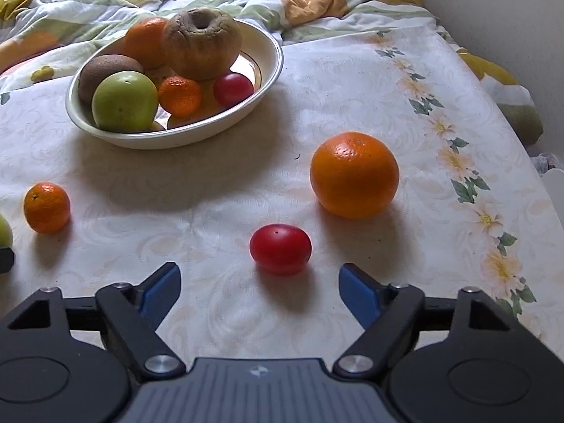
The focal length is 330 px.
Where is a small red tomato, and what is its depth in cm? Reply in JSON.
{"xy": [281, 248], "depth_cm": 17.5}
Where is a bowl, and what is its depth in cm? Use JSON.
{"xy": [275, 64], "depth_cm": 25.6}
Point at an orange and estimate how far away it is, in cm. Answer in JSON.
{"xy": [355, 174], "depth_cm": 18.3}
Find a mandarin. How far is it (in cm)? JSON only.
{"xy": [46, 207], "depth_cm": 19.0}
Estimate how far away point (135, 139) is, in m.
0.21
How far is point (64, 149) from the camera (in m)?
0.26
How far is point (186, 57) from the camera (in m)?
0.25
